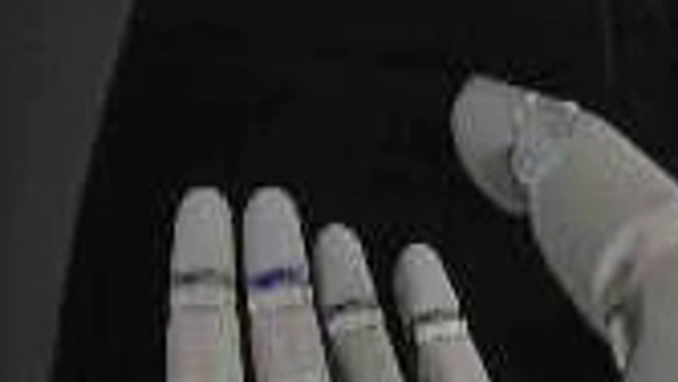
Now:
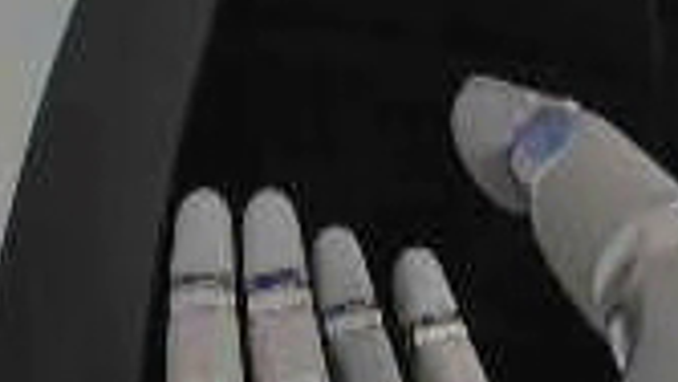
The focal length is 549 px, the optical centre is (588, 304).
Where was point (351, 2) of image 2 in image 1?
[299, 23]
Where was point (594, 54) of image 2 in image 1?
[548, 74]
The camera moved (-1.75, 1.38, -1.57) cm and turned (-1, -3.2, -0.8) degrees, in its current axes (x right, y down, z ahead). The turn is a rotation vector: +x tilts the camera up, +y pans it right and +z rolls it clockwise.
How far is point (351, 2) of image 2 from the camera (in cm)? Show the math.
Same point in image 1: (299, 23)
Lens distortion: too large to triangulate
Depth ≈ 59.6 cm
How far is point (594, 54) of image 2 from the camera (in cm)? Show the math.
Same point in image 1: (548, 74)
Lens distortion: too large to triangulate
Depth ≈ 66.6 cm
